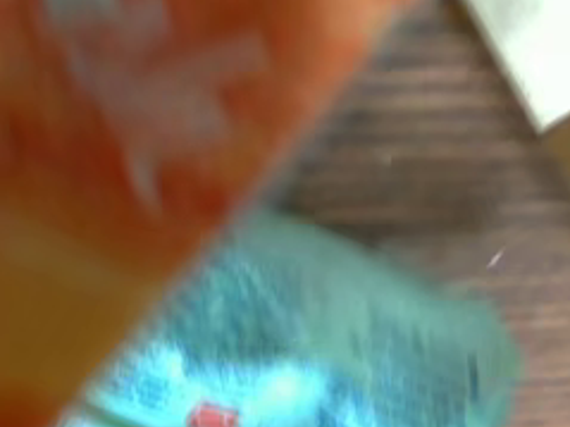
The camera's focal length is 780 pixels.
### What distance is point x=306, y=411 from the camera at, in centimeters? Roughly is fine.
9

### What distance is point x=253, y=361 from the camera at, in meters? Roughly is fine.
0.09

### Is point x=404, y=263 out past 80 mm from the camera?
Yes

